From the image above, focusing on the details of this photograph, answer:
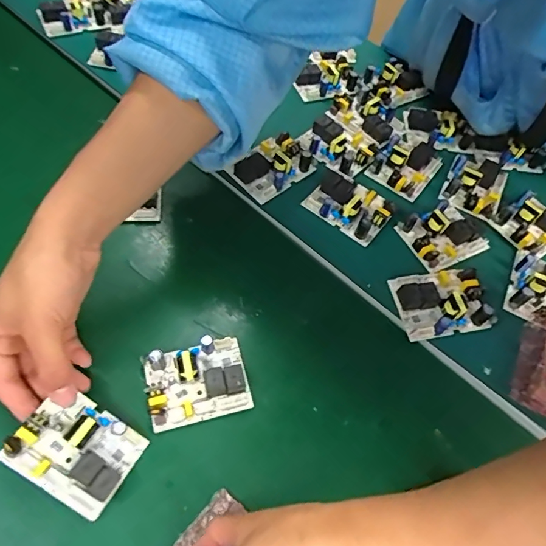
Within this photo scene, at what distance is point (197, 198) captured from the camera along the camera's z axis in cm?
46.4

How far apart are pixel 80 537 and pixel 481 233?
0.441 metres

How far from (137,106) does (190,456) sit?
25.9 cm

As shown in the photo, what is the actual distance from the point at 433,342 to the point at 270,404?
15.7 cm

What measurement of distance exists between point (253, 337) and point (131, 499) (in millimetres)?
155

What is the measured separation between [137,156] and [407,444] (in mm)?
305

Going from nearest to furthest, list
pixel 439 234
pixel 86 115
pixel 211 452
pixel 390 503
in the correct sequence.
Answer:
pixel 390 503
pixel 211 452
pixel 439 234
pixel 86 115

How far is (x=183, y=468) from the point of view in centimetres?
33.5

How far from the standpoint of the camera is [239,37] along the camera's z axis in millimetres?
309

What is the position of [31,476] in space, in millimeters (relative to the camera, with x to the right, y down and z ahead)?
(-165, 139, 302)

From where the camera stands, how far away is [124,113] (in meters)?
0.303

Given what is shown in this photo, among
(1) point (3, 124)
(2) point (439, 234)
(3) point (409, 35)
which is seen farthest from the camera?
(1) point (3, 124)

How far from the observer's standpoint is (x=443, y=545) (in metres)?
0.220

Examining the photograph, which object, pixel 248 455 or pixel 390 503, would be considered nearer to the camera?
pixel 390 503

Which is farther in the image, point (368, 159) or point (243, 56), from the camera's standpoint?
point (368, 159)

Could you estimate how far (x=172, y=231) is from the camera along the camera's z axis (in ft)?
1.470

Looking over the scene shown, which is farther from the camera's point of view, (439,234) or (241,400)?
(439,234)

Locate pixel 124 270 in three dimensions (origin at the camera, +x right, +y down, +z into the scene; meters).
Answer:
(-0.145, -0.002, 0.431)

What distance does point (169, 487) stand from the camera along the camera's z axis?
327 mm

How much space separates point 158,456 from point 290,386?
0.387ft

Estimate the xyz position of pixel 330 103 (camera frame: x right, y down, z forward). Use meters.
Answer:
(0.073, -0.214, 0.560)

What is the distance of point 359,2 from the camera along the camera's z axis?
327 mm

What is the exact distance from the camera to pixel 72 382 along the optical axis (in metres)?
0.305
